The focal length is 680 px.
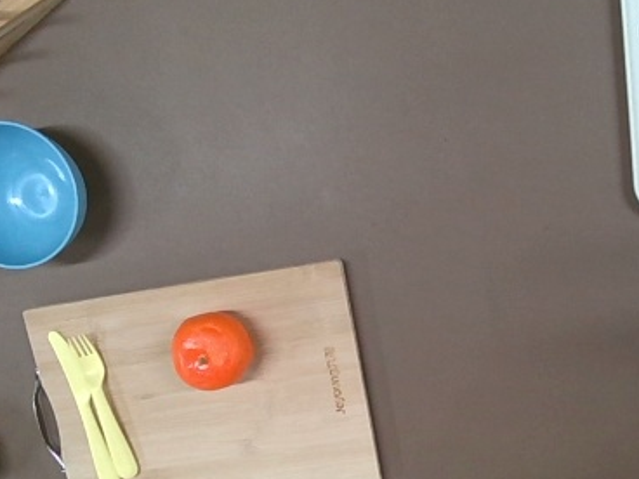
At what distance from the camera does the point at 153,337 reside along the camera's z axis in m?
0.70

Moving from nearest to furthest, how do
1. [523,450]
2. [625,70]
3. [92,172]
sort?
[625,70] < [523,450] < [92,172]

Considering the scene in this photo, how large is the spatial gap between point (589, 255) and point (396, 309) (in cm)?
19.6

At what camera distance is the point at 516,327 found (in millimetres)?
646

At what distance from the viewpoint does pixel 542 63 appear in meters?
0.62

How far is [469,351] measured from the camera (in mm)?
656

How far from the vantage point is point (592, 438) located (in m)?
0.64

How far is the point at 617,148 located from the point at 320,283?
12.32 inches

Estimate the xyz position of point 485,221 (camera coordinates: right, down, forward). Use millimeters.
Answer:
(161, -18, 643)

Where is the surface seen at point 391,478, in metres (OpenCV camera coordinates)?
(0.075, 0.249, 0.681)

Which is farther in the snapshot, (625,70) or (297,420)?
(297,420)

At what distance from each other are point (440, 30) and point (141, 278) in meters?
0.38

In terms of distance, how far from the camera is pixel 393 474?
680 mm

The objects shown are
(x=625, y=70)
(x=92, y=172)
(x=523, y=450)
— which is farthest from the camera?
(x=92, y=172)

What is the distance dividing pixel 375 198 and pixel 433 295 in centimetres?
11.1

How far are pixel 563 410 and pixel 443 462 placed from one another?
135 mm

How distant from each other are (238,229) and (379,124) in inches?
6.81

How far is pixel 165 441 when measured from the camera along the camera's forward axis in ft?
2.33

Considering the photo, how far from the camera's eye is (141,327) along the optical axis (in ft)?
2.30

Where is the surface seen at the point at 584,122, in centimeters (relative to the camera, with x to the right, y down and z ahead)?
(25.0, -11.1, 61.9)

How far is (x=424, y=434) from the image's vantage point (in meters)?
0.67

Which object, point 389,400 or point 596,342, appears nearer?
point 596,342

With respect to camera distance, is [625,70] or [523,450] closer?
[625,70]
